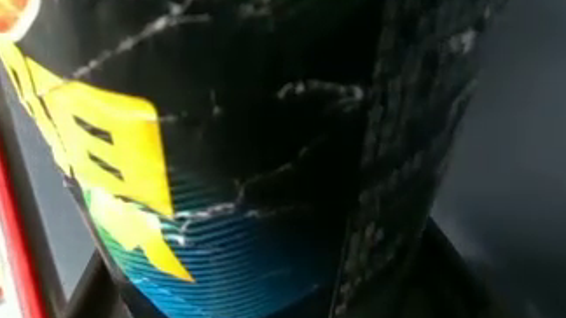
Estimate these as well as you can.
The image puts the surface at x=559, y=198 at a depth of 21.6 centimetres.
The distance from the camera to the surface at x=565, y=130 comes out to 23.6 centimetres.
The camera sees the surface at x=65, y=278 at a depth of 18.2 centimetres.
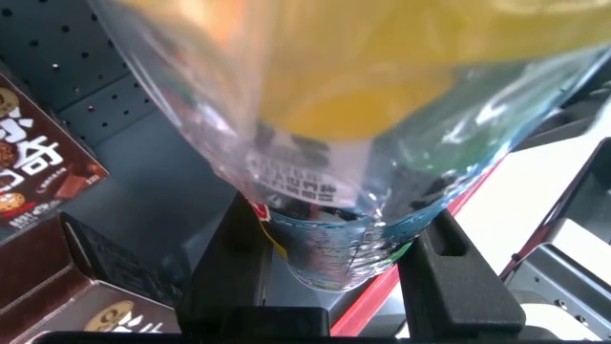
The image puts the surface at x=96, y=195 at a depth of 28.2 centimetres.
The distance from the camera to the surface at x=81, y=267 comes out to 11.3 centimetres.
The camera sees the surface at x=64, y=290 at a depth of 10.9 centimetres.
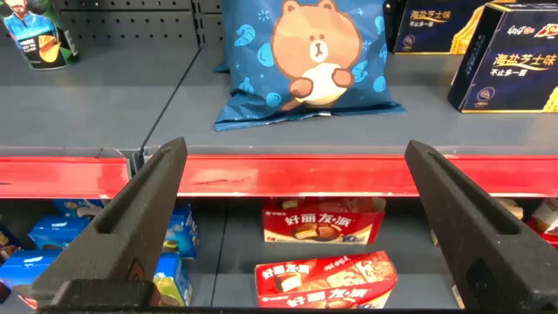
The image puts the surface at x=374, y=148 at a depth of 25.9 centimetres.
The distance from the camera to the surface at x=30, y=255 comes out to 47.0 centimetres.
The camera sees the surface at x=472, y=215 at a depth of 8.2 centimetres.
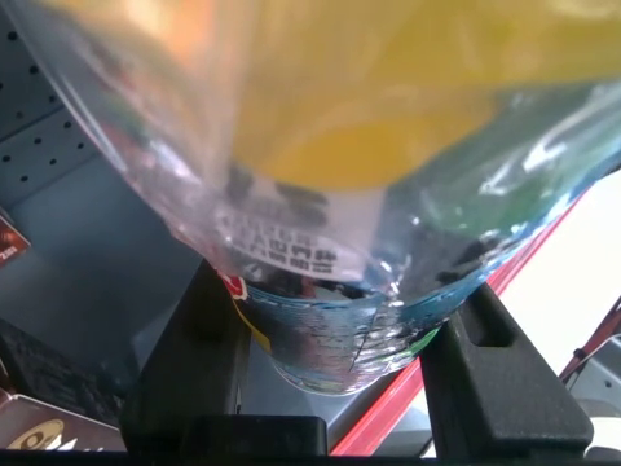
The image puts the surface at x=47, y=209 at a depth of 30.3 centimetres.
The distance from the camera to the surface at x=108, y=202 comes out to 31.3 centimetres.
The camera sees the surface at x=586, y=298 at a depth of 44.6 centimetres.
